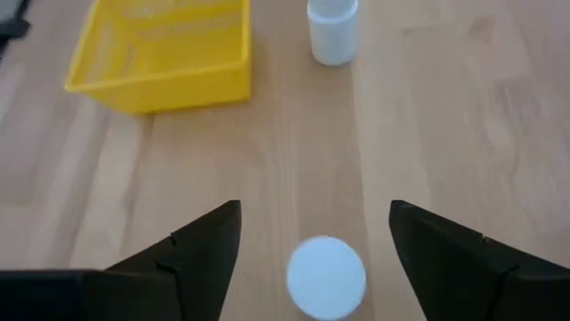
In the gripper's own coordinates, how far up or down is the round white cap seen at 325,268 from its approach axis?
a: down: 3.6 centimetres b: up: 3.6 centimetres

a: down: 3.6 centimetres

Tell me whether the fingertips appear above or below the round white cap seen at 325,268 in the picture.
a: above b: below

a: above

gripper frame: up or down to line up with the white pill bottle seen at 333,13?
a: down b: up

b: up

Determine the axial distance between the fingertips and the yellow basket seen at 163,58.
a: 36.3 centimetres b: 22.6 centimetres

b: 22.6 centimetres

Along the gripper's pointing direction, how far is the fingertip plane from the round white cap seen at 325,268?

1.0 centimetres

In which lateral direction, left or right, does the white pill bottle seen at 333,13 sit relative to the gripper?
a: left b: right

b: right

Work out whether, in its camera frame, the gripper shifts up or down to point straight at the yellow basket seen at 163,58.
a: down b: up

b: up

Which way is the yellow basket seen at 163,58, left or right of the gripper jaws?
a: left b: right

a: left

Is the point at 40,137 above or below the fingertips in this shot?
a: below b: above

b: above

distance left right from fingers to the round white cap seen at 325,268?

right: 0.7 centimetres

